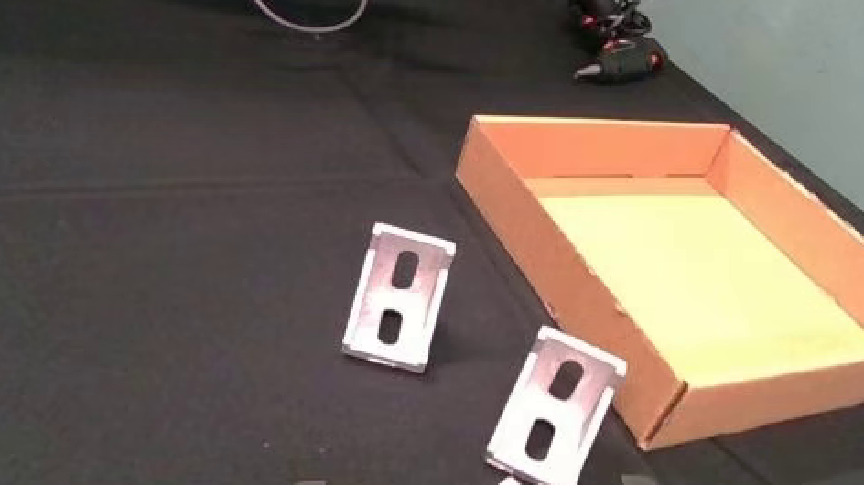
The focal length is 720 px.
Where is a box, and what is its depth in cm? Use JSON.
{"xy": [698, 268], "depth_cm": 41.8}
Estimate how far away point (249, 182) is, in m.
0.372
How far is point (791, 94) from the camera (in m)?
0.889
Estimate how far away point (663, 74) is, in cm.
66.5
